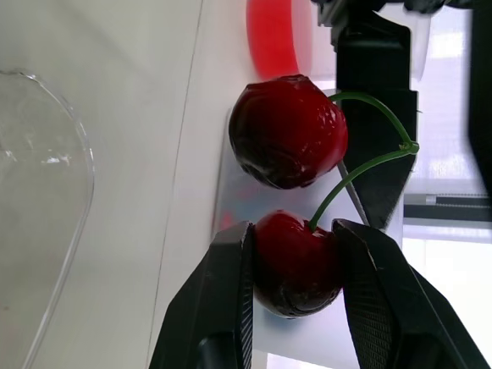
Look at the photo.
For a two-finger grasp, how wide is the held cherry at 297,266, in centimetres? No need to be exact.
2
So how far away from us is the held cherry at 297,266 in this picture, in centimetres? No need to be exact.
9
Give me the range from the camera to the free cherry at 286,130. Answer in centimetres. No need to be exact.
9
